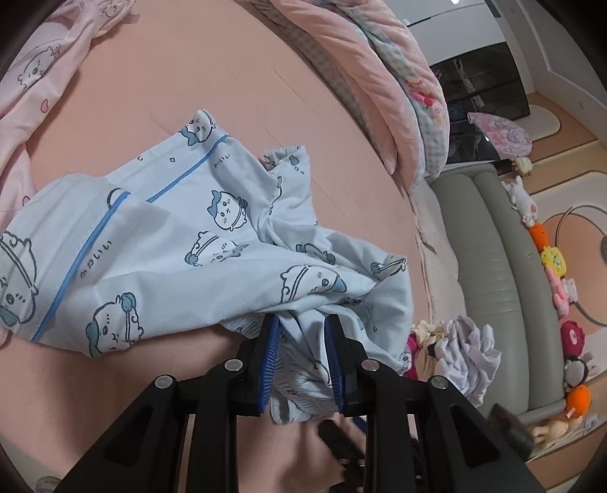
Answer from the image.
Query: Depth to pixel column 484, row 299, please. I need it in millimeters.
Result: The depth is 787 millimeters.
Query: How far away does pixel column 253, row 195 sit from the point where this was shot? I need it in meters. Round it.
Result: I'd say 0.18 meters.
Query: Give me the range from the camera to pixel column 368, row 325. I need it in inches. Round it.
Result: 5 inches.
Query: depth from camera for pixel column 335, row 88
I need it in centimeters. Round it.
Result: 58 centimeters or so.
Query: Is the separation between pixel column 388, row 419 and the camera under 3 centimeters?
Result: no
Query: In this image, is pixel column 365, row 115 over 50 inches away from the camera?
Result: no
